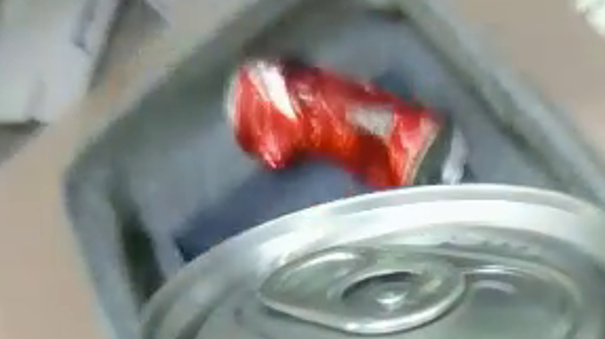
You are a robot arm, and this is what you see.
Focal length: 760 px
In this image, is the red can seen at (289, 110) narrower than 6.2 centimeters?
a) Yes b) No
a

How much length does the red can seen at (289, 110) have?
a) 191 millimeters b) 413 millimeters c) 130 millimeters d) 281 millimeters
c

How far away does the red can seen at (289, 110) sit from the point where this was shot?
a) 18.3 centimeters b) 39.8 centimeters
b

